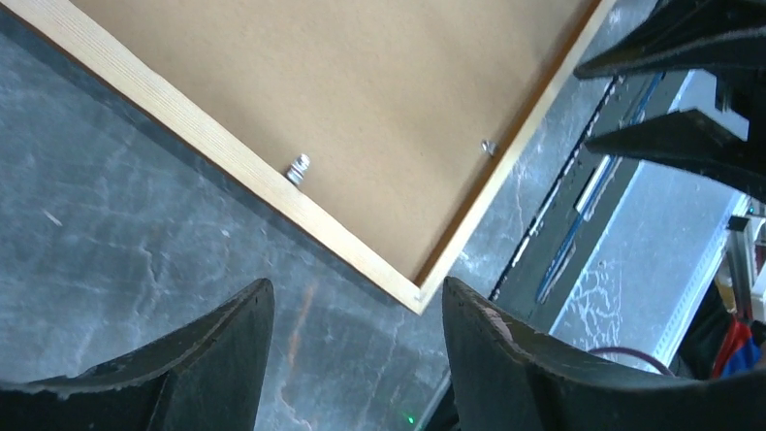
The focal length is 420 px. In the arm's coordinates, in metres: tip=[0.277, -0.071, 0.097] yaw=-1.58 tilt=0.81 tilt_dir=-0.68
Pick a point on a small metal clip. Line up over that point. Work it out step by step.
Small metal clip: at (299, 167)
Where the gripper would land: (261, 229)
Gap right in the image ≈ 0.018 m
Gap up in the image ≈ 0.033 m
Image right, in the arm's axes = (cos(yaw), sin(yaw)) = (cos(-1.58), sin(-1.58)) = (-0.009, -1.000)
Image up, in the arm's axes = (-sin(yaw), cos(yaw)) = (1.000, -0.009)
Move = gap right · image right + gap up · image up = 0.018 · (-0.009, -1.000) + 0.033 · (1.000, -0.009) = (0.033, -0.018) m
Goal = tip + move = (0.277, -0.071) + (0.033, -0.018) = (0.310, -0.089) m
Distance to move = √(0.033² + (-0.018)²) = 0.038 m
Lined up already (within 0.02 m)? 0.038 ≥ 0.02, so no
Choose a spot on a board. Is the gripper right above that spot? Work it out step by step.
Board: at (373, 84)
Where the gripper would land: (261, 229)
Gap right in the image ≈ 0.065 m
Gap up in the image ≈ 0.074 m
Image right, in the arm's axes = (cos(yaw), sin(yaw)) = (cos(-1.58), sin(-1.58)) = (-0.009, -1.000)
Image up, in the arm's axes = (-sin(yaw), cos(yaw)) = (1.000, -0.009)
Move = gap right · image right + gap up · image up = 0.065 · (-0.009, -1.000) + 0.074 · (1.000, -0.009) = (0.073, -0.066) m
Goal = tip + move = (0.277, -0.071) + (0.073, -0.066) = (0.350, -0.137) m
Distance to move = √(0.073² + (-0.066)²) = 0.098 m
Lined up (within 0.02 m)? 0.098 ≥ 0.02, so no
